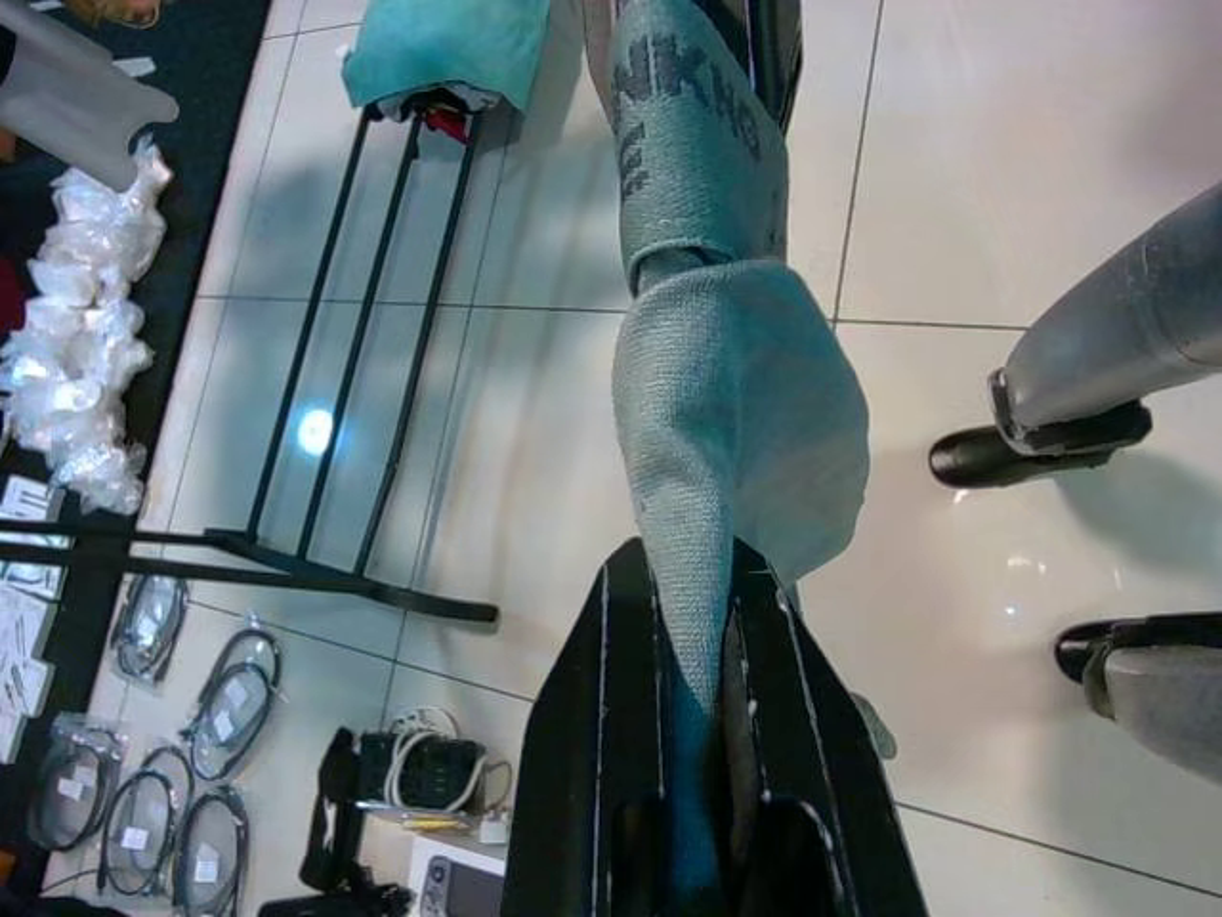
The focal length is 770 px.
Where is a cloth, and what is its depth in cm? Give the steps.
Location: (417, 46)
Edge pixels: (352, 55), (539, 55)
Size in pixels = 539 - 352 = 187 px
True size ~ 26.4 cm
Depth = focal length * true size / size in pixels = 770 * 26.4 / 187 = 108.7 cm
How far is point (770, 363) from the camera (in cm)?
10.6
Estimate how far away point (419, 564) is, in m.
1.069
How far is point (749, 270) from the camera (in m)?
0.096
